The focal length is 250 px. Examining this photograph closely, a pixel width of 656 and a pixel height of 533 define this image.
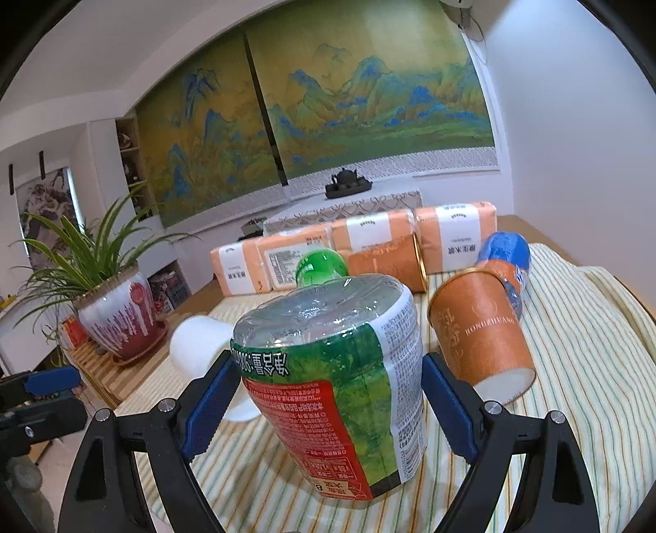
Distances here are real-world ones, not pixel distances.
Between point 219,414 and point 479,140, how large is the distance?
1.815m

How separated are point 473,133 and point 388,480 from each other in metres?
1.789

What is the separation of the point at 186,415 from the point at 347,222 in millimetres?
304

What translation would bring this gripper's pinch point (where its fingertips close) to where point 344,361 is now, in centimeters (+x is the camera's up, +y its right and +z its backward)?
(1.3, 0.3, 5.5)

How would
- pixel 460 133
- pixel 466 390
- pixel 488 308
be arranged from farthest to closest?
1. pixel 460 133
2. pixel 488 308
3. pixel 466 390

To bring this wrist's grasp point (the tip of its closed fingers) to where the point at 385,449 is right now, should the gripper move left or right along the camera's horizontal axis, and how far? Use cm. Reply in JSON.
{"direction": "right", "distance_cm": 2.2}

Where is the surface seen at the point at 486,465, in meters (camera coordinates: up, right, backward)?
(-0.048, 0.041, -0.043)

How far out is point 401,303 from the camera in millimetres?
86

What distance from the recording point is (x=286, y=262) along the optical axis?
0.371 m

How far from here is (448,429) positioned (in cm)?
7.5

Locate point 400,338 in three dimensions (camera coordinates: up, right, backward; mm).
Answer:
(-19, 24, -82)

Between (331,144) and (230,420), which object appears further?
(331,144)

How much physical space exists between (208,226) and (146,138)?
1.287 metres

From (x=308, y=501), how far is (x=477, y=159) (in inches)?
71.01

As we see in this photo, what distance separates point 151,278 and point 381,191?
230.2 cm

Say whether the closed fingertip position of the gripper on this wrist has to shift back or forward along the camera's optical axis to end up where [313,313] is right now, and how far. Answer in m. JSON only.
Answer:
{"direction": "back", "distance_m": 0.039}

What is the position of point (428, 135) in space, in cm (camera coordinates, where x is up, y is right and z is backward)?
(94.2, 63.1, -132.4)

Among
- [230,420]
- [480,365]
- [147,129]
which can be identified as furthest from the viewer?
[147,129]

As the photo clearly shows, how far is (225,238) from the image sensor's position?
206.7cm

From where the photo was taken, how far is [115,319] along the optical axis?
0.952ft

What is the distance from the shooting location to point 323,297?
0.105m

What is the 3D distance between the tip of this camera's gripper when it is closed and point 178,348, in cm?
14.6

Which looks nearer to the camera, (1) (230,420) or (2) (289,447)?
(2) (289,447)

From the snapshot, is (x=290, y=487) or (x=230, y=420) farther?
(x=230, y=420)

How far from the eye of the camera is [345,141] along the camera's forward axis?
1481mm

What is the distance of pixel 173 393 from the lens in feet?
0.737

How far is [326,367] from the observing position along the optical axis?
0.242 feet
